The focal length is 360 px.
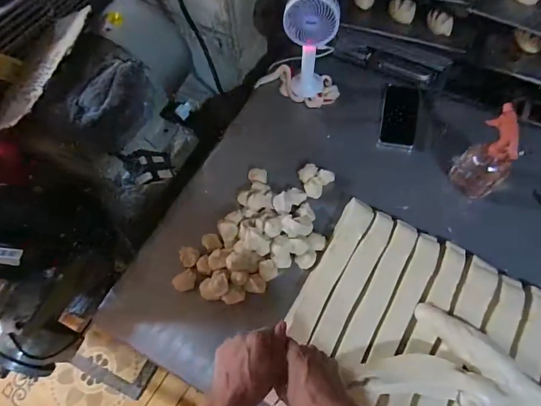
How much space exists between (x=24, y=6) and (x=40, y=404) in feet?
4.206

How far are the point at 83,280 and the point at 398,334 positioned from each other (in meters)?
0.632

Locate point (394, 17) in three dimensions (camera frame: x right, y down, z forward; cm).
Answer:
(29.0, -43.1, 85.3)

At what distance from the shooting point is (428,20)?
2.662 ft

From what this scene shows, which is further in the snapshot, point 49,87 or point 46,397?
point 46,397

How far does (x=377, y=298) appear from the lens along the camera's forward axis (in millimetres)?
636

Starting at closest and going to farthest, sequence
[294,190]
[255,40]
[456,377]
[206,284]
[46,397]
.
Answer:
[456,377] → [206,284] → [294,190] → [255,40] → [46,397]

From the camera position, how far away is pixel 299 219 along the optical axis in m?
0.715

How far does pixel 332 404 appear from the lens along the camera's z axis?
0.444 meters

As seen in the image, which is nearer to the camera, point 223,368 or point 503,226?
point 223,368

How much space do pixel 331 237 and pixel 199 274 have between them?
26.3 centimetres

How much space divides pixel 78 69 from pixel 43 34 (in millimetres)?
171

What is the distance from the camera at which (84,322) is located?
0.903 meters

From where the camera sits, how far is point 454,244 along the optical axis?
0.675 m

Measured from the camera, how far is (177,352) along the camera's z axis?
0.653 m

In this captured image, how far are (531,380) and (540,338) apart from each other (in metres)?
0.081

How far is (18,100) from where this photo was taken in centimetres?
64.4

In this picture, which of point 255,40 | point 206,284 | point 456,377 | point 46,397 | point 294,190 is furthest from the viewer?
point 46,397

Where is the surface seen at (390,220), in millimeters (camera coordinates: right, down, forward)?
(231, 35, 699)

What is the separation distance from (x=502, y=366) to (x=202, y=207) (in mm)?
595

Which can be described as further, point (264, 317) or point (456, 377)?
point (264, 317)

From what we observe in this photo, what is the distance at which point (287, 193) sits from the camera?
2.449ft

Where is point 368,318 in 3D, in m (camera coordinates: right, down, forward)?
(0.169, 0.200, 0.625)
